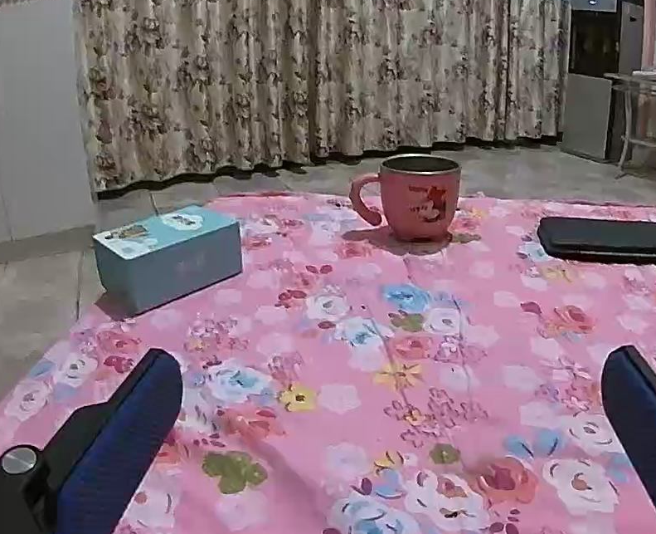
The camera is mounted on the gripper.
Question: How far would I have to move to get from pixel 410,9 to pixel 96,477 in a straight line? Use inches.
Answer: 107.8 inches

Question: Identify whichever of pixel 643,180 and pixel 584,157 lies farther from the camera.
Answer: pixel 584,157

Question: Please report the distance between the lens and pixel 410,9. Use inches.
Answer: 94.6 inches

